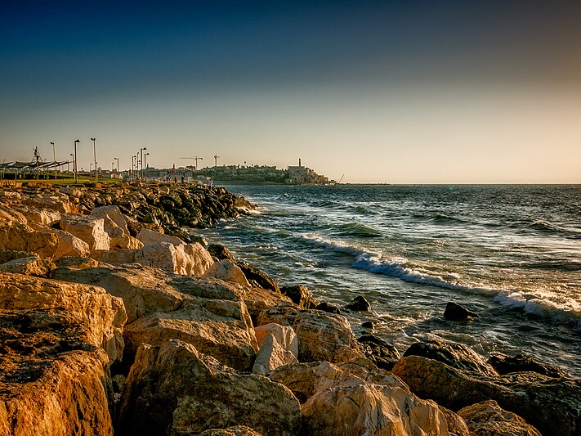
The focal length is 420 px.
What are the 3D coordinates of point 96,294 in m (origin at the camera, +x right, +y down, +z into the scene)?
(-1.66, 0.66, 3.62)

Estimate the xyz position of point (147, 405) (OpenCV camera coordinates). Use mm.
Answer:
(-948, 1244, 2794)

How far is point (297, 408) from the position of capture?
9.35 ft

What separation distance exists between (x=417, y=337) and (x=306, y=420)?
6087 millimetres

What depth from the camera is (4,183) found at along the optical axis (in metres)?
22.4

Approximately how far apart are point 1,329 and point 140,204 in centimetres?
2248

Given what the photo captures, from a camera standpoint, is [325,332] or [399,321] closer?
[325,332]

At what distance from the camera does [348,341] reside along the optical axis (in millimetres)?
5364

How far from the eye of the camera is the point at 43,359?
2481 mm

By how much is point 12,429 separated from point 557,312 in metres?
10.8

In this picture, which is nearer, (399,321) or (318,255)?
(399,321)

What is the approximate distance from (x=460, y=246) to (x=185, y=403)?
63.0 feet

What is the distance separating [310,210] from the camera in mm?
45895

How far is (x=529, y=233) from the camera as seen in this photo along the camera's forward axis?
2544 centimetres

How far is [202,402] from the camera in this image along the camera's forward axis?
8.88 ft

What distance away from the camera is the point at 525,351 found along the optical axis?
25.5 feet

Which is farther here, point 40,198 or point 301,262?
point 301,262

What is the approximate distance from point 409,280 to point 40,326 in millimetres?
11687

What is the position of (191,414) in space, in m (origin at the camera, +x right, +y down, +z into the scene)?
(-0.61, 1.22, 2.60)

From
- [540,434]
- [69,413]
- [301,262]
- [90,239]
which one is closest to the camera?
[69,413]

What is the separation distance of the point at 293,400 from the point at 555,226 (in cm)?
3321

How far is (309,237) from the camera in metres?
22.4

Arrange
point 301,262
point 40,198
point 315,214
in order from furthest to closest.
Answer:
point 315,214 → point 301,262 → point 40,198
